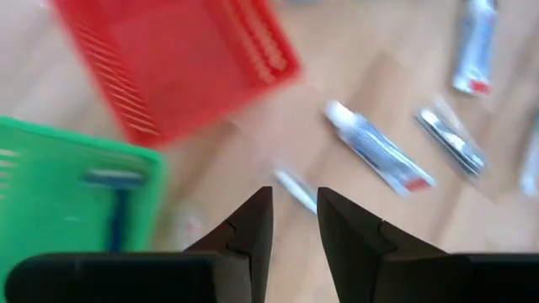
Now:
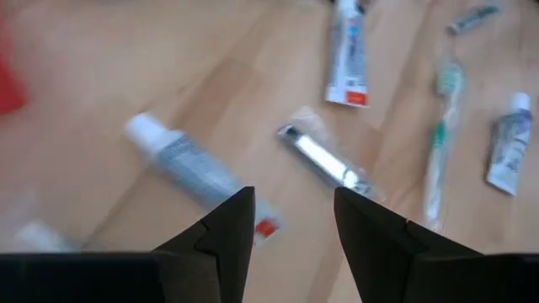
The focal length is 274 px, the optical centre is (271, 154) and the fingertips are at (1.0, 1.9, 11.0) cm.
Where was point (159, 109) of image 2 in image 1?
[339, 96]
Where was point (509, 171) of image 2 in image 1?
out of view
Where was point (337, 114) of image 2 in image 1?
[460, 98]
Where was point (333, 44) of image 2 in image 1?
[462, 37]
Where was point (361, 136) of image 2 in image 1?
[477, 118]
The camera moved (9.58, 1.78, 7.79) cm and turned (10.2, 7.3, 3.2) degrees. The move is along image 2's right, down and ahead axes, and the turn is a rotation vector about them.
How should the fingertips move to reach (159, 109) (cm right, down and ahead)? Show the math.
Match in image 1: (339, 96)
Lens distortion: small
Corrected for the turn = (339, 96) rotated by (-10.2, -7.3, -3.2) degrees = (300, 144)
Parallax in x = 300 − 159 = 141 px
Pixels from centre = 300 − 271 = 29 px
Depth = (focal length × move right − pixels from centre × move ahead) ÷ parallax = (274 × 9.58 − 29 × 7.79) ÷ 141 = (2624.92 − 225.91) ÷ 141 = 2399.01 ÷ 141 = 17.0 cm
Right of the camera = (x − centre x) × depth ÷ focal length = (159 − 271) × 17.0 ÷ 274 = -6.9 cm
Down from the camera = (y − centre y) × depth ÷ focal length = (109 − 154) × 17.0 ÷ 274 = -2.8 cm
Offset = (right, down, depth) − fingertips = (-6.9, -2.8, 17.0) − (1.0, 1.9, 11.0) = (-7.9, -4.7, 6.0) cm
Is that point where the fingertips would close? no
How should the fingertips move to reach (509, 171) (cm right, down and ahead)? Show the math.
Match in image 1: out of view, so can't triangulate
Depth ≈ 24.7 cm
Right of the camera ≈ 21.8 cm
Down from the camera ≈ 1.6 cm
Offset = (right, down, depth) − fingertips = (21.8, 1.6, 24.7) − (1.0, 1.9, 11.0) = (20.8, -0.3, 13.7) cm
Is that point where the fingertips would close? no
